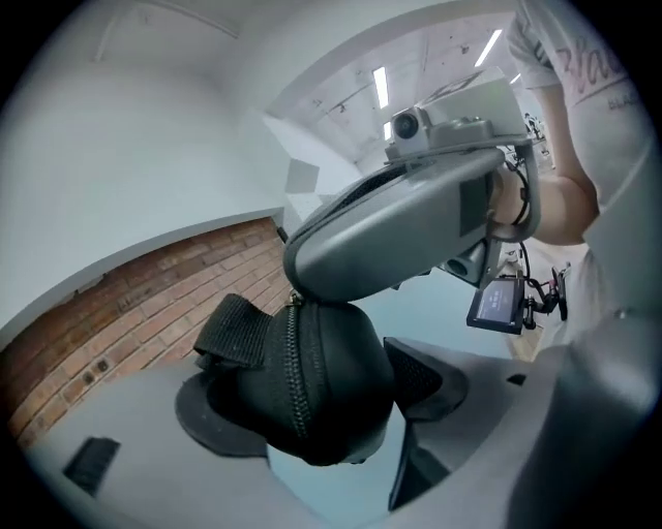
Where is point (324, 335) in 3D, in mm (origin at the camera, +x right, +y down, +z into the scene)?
(-3, 30, 62)

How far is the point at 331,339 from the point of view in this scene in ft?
0.199

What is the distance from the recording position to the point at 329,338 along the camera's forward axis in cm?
6.1

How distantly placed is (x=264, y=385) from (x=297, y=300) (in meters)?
0.041

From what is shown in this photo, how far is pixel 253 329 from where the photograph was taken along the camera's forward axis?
68 millimetres

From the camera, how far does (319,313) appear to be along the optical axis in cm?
6.8

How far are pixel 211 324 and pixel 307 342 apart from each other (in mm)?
46

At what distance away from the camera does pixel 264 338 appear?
0.066 m

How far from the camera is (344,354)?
0.191ft

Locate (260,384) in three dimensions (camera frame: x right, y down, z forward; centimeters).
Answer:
(-2.9, 5.0, 5.2)

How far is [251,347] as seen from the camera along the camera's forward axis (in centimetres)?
6.0

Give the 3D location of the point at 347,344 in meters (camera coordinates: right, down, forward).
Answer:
(0.007, 0.034, 0.061)

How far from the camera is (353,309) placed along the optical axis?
0.076m

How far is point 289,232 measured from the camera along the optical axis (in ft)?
3.278
